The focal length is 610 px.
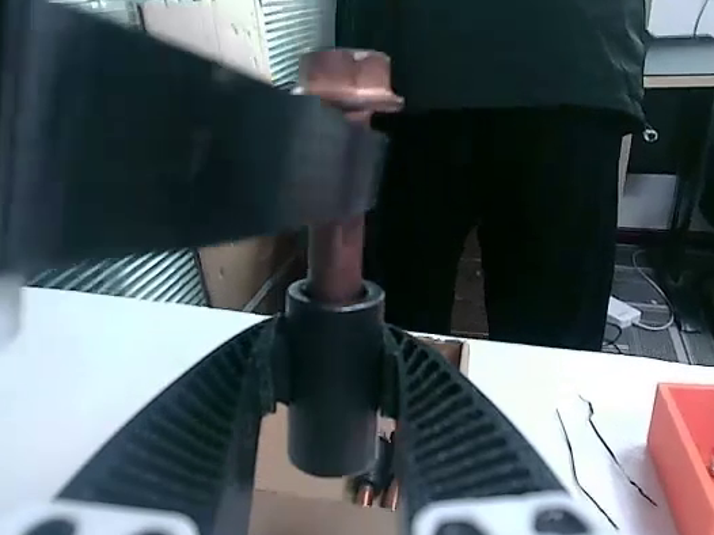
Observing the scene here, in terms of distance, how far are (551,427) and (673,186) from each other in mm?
1538

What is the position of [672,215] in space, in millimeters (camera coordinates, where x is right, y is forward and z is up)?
(876, 1703, 146)

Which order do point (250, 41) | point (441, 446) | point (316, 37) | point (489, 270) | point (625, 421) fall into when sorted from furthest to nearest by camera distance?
1. point (316, 37)
2. point (250, 41)
3. point (489, 270)
4. point (625, 421)
5. point (441, 446)

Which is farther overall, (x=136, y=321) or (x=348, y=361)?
(x=136, y=321)

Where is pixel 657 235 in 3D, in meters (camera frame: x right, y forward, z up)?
(0.882, 1.802, 0.094)

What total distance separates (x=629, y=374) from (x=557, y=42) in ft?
1.354

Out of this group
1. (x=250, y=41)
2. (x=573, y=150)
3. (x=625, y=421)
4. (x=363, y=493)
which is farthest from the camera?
(x=250, y=41)

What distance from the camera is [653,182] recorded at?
173.0cm

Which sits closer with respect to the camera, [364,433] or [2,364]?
[364,433]

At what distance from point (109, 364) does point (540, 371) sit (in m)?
0.351

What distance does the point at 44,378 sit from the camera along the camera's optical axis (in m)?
0.507

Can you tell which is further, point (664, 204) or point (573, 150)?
point (664, 204)

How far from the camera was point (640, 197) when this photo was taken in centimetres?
177.0

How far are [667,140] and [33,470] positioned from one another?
1.704 meters

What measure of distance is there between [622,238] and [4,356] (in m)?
1.731

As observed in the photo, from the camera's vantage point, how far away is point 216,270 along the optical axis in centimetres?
126.8

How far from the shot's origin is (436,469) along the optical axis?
0.091 m

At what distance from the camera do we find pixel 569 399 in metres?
0.441

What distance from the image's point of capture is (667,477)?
36.2 cm

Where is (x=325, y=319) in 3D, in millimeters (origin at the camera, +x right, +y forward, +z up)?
(-7, 126, -11)

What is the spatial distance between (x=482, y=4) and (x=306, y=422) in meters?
0.665

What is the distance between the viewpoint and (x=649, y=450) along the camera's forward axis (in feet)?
1.292

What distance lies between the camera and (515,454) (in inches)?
3.67
